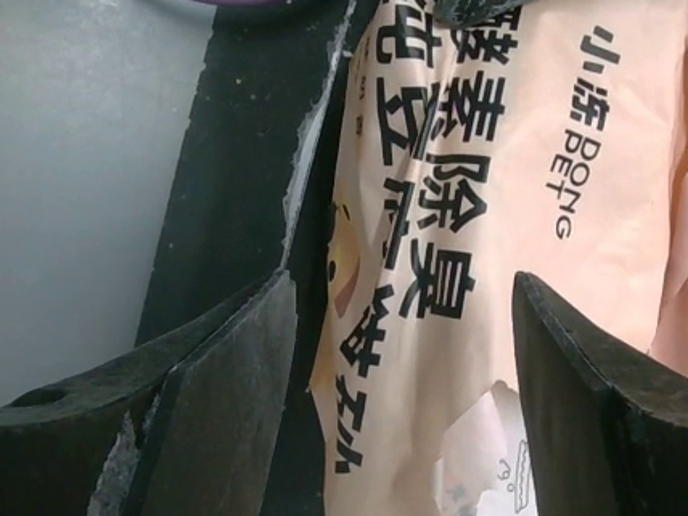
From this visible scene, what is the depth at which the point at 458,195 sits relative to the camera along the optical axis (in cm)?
18.0

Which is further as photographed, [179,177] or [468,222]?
[179,177]

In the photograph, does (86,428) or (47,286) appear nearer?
(86,428)

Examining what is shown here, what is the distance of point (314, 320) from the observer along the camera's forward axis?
1.008 feet

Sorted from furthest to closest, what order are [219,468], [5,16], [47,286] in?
[47,286]
[5,16]
[219,468]

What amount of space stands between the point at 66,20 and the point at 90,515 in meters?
0.240

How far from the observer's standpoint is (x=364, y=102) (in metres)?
0.195

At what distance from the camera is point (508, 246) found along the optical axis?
0.181 meters

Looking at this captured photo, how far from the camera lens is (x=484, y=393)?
0.582 feet

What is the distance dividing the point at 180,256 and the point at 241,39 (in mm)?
98

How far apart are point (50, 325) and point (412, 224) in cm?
17.0

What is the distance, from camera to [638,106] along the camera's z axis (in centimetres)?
18.9

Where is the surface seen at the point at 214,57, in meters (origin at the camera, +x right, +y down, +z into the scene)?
(-0.055, -0.087, 0.275)

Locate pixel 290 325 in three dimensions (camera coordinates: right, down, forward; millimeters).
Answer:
(-12, 15, 150)

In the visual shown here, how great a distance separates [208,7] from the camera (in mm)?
271

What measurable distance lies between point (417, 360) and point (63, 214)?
6.50 inches

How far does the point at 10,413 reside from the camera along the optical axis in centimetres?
7.5

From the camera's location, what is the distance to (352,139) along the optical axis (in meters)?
0.204

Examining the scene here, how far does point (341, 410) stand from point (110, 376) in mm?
113

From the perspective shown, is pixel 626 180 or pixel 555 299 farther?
pixel 626 180

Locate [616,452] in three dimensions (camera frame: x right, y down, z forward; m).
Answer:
(0.029, 0.021, 0.066)

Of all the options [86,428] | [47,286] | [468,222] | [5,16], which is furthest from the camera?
[47,286]

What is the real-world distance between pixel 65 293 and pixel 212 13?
0.432 ft
